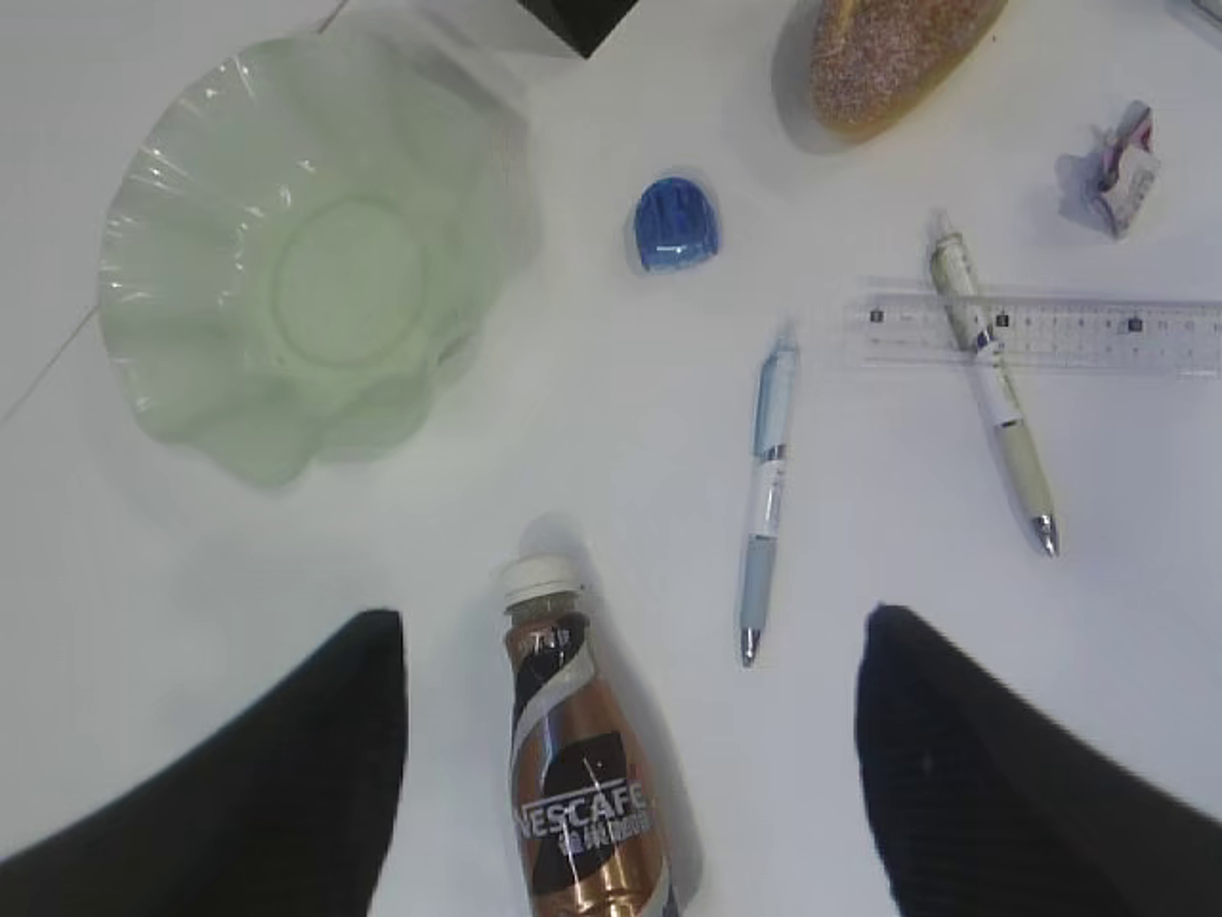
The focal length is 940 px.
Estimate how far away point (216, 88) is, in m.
0.48
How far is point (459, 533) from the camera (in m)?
0.46
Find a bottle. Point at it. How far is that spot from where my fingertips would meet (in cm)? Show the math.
Where the fingertips would meet: pixel (630, 675), depth ≈ 12.0 cm
Bottle: pixel (587, 822), depth ≈ 36.1 cm
Ahead = object depth − fingertip depth = 36.1 − 12.0 = 24.1 cm
Right of the fingertips ≈ -1.2 cm
Down from the fingertips ≈ 11.9 cm
Straight-line distance = √(ahead² + right² + down²) = √(24.1² + (-1.2)² + 11.9²) = 26.9 cm
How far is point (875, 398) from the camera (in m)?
0.41
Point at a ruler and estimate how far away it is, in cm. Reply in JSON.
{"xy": [1051, 333], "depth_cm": 38.4}
